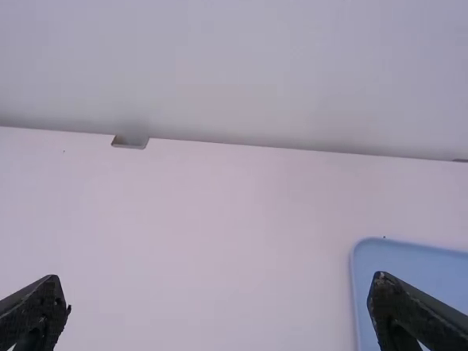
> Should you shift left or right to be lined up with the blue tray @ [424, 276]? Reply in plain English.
To reach the blue tray @ [424, 276], the hand has to go right.
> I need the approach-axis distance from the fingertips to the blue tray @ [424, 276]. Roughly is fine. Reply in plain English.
Ignoring sideways offset, the blue tray @ [424, 276] is ahead of the fingertips along the gripper's axis by 0.22 metres.
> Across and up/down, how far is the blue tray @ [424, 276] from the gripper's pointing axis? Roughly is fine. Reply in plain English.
To center the blue tray @ [424, 276] on the tool axis, the gripper moves 0.26 metres right and 0.20 metres down.
